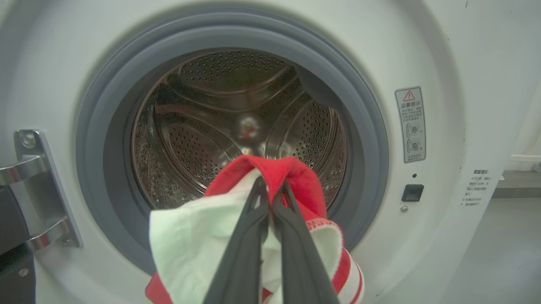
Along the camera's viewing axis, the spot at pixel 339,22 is 17.1 cm out.
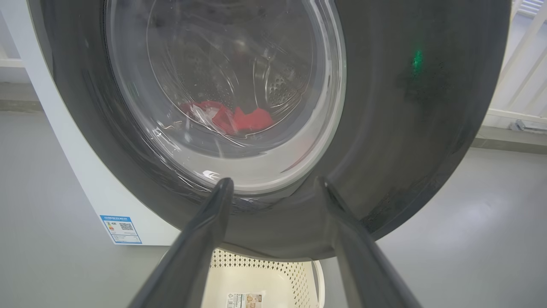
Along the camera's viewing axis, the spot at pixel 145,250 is 53.4 cm out.
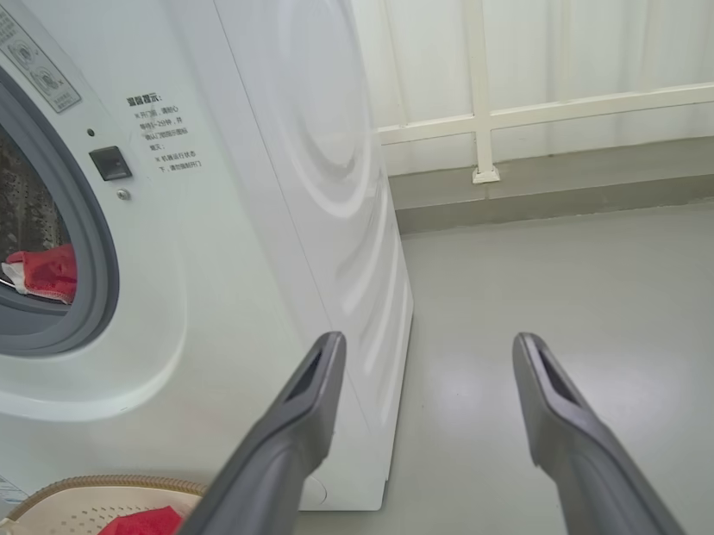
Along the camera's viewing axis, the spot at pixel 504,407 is 58.5 cm out.
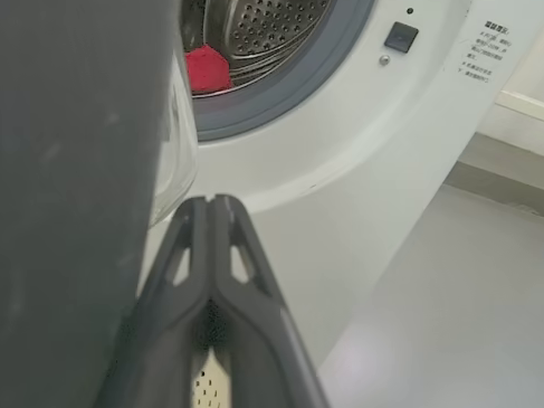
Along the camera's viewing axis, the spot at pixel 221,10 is 71.7 cm out.
